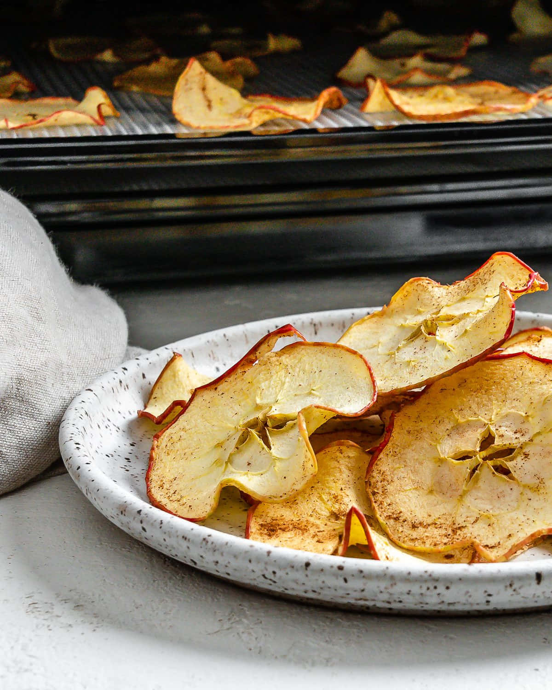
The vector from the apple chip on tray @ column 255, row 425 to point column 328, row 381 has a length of two centimetres.
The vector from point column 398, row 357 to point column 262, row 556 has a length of eight centimetres.
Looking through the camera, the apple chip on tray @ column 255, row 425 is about thirty-one centimetres away.
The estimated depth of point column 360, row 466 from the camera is thirty-one centimetres.
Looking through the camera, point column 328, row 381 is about thirty-two centimetres away.
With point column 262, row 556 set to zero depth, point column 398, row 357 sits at five centimetres.
